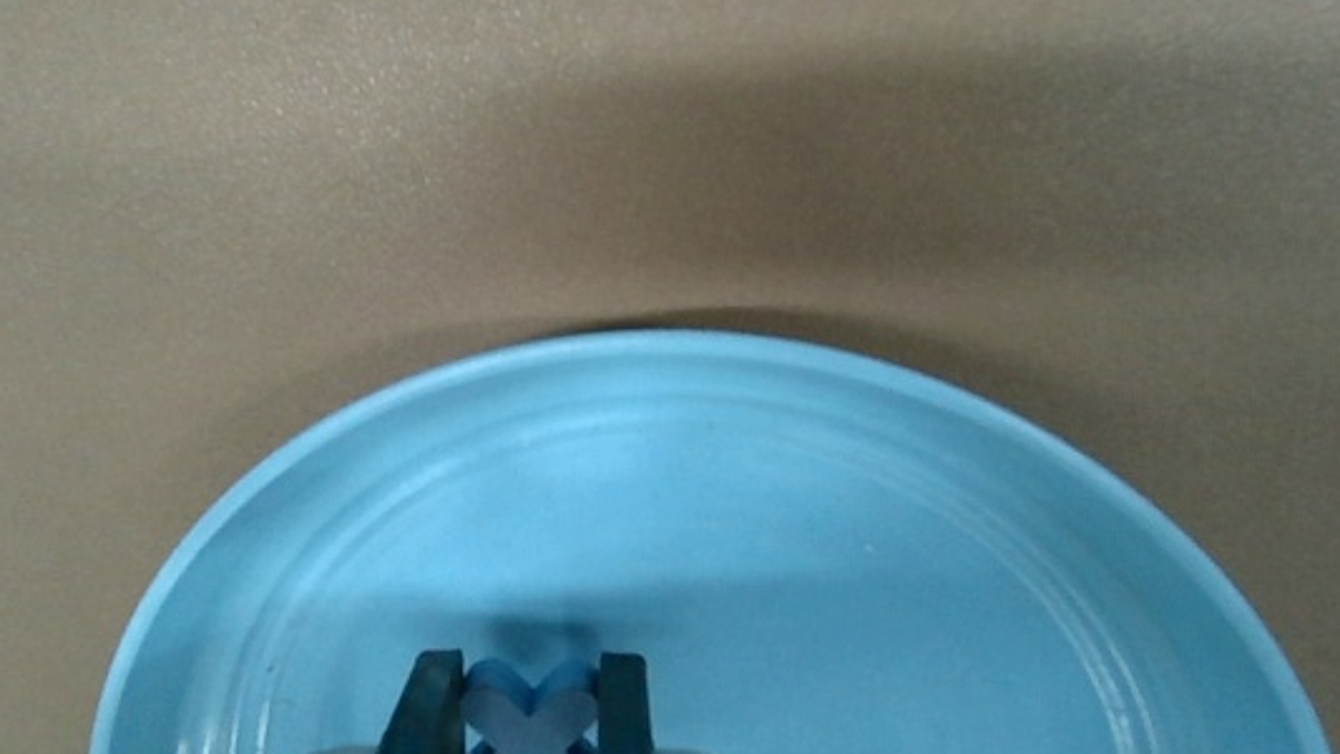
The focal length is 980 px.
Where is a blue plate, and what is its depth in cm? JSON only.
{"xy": [878, 586], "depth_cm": 15.9}
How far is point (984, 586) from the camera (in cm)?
15.5
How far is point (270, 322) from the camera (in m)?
0.166
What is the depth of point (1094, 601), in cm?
14.7
